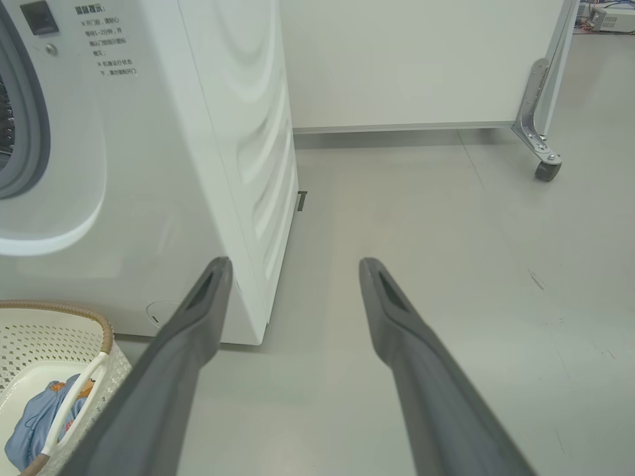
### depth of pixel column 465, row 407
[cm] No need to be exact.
6 centimetres

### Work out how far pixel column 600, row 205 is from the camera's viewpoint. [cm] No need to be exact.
79 centimetres

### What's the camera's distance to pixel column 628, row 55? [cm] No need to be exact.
172 centimetres

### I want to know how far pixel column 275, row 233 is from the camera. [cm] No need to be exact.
63 centimetres

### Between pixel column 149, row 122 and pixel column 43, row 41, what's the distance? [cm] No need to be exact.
11 centimetres

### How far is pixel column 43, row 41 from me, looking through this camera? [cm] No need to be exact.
24 centimetres

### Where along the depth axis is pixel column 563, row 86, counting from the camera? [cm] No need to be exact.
141 centimetres

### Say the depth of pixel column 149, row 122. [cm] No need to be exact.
26 centimetres

